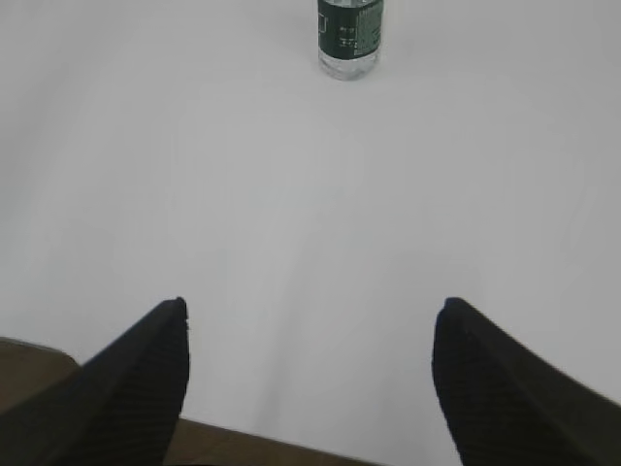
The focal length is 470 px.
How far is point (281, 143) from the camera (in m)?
0.433
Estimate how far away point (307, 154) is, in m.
0.425
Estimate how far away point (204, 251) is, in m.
0.382
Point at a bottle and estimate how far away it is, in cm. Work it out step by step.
Location: (350, 23)
Edge pixels: (319, 40), (380, 40)
Apparent size = 380 - 319 = 61 px
Actual size ≈ 5.6 cm
Distance = focal length · actual size / apparent size = 470 · 5.6 / 61 = 43.1 cm
